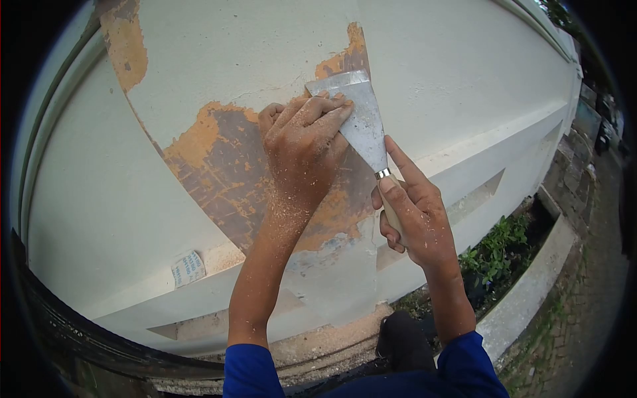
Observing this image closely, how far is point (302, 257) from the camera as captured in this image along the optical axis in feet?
1.38

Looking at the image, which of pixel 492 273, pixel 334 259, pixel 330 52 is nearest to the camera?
pixel 330 52

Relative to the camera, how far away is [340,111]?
17.8 cm

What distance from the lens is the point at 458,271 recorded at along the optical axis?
7.09 inches

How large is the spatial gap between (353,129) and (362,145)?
0.02m

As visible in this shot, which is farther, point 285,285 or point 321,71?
point 285,285

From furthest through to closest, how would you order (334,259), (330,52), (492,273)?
(492,273) > (334,259) > (330,52)

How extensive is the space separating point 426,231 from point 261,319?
0.27m

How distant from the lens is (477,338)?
20.6 centimetres

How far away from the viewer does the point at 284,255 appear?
0.23 meters

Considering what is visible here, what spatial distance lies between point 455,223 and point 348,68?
955 mm

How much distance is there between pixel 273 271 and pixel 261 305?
6.8 centimetres

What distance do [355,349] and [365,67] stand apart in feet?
4.24

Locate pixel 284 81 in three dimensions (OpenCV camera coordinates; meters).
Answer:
(-0.041, -0.133, 0.183)

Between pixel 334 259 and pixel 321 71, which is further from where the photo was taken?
pixel 334 259

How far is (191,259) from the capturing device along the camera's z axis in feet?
1.22

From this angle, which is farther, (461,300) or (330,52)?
(461,300)

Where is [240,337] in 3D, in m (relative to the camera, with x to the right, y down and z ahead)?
(-0.125, 0.193, 0.239)

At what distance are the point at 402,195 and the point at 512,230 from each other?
2.78 metres

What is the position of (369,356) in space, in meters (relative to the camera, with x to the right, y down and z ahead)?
(0.275, 0.904, 0.971)

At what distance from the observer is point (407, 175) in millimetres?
190

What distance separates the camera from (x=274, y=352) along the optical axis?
1.04m

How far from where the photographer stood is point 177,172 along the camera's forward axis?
201mm
